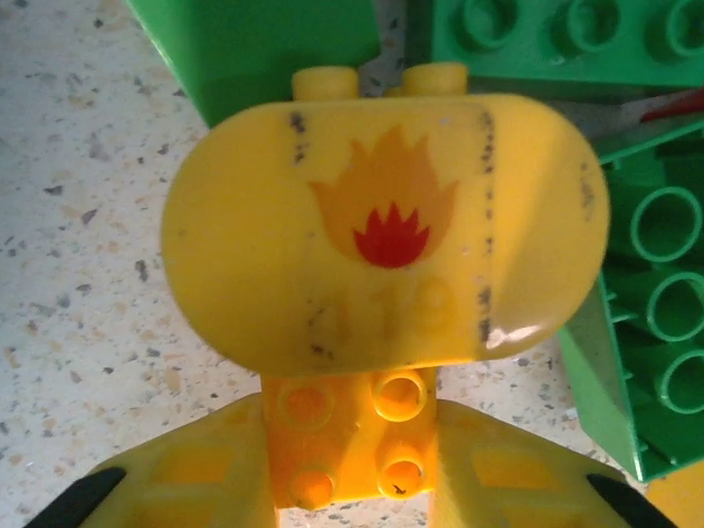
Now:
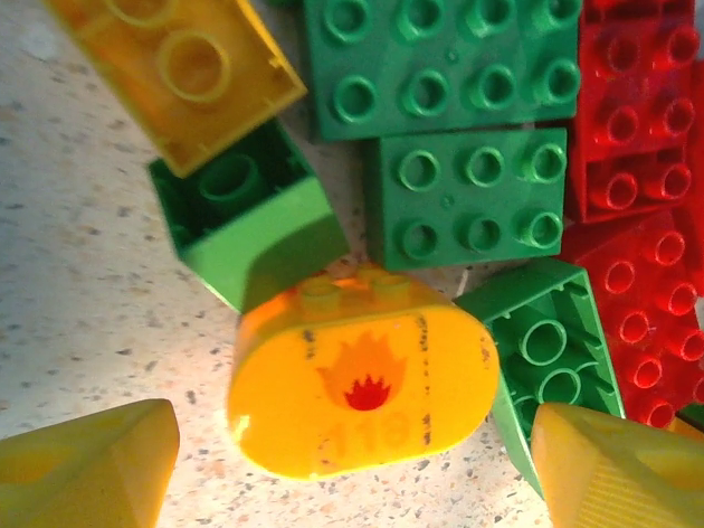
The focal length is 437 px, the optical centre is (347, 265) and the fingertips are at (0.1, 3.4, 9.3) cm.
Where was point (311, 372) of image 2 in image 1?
[300, 188]
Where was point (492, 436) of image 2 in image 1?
[555, 391]
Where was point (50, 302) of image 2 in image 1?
out of view
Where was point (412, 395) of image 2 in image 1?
[464, 251]
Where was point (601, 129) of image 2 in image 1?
out of view
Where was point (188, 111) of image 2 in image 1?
out of view
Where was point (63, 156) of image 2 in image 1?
out of view
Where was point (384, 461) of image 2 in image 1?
[414, 361]
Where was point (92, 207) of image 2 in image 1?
out of view
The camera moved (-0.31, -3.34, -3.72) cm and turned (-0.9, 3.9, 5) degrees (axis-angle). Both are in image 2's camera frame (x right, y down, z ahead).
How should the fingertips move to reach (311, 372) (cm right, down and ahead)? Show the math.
In image 1: (300, 188)
Lens distortion: small
Corrected for the turn = (300, 188) rotated by (0.9, -3.9, -5) degrees = (263, 186)
Disparity in y = 186 - 372 = -186 px
Pixels from centre = 186 - 265 = -79 px
Depth = (focal length * move down - pixels from centre * move ahead) / disparity = (437 * (-3.34) - (-79) * (-3.72)) / (-186) = (-1459.58 - 293.88) / (-186) = -1753.46 / (-186) = 9.4 cm
Right of the camera = (x - centre x) * depth / focal length = (311 - 347) * 9.4 / 437 = -0.8 cm
Down from the camera = (y - centre y) * depth / focal length = (372 - 265) * 9.4 / 437 = 2.3 cm
From the fingertips = (right, down, depth) - fingertips = (-0.8, 2.3, 9.4) - (0.1, 3.4, 9.3) = (-0.9, -1.1, 0.1) cm
If I closed now, would that point be between the fingertips? maybe
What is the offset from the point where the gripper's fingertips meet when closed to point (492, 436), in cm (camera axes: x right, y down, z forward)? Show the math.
In image 1: (555, 391)
Lens distortion: small
Corrected for the turn = (555, 391) rotated by (0.9, -3.9, -5) degrees = (528, 363)
Disparity in y = 363 - 436 = -73 px
Pixels from centre = 363 - 265 = 98 px
Depth = (focal length * move down - pixels from centre * move ahead) / disparity = (437 * (-3.34) - 98 * (-3.72)) / (-73) = (-1459.58 - (-364.56)) / (-73) = -1095.02 / (-73) = 15.0 cm
Right of the camera = (x - centre x) * depth / focal length = (492 - 347) * 15.0 / 437 = 5.0 cm
Down from the camera = (y - centre y) * depth / focal length = (436 - 265) * 15.0 / 437 = 5.9 cm
From the fingertips = (right, down, depth) - fingertips = (5.0, 5.9, 15.0) - (0.1, 3.4, 9.3) = (4.9, 2.5, 5.7) cm
If I closed now, would that point be between the fingertips? no
